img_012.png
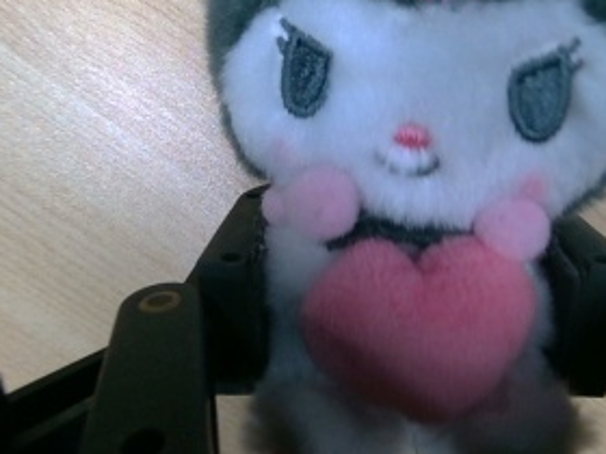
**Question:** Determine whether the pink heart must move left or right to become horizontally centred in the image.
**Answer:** left

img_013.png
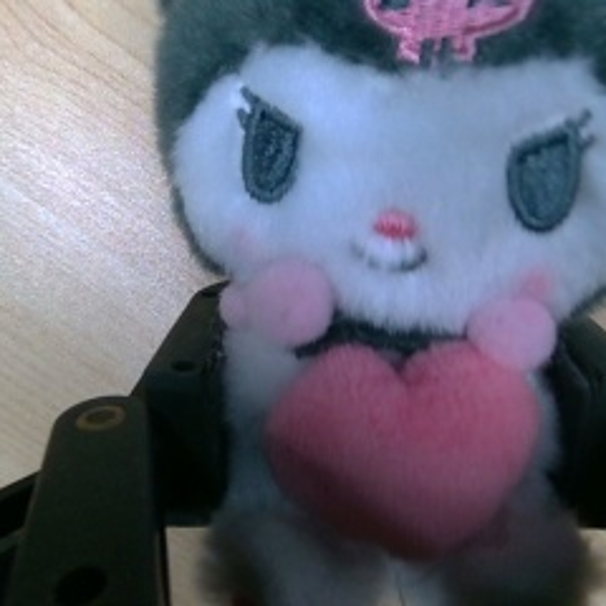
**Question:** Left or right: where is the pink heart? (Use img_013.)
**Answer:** right

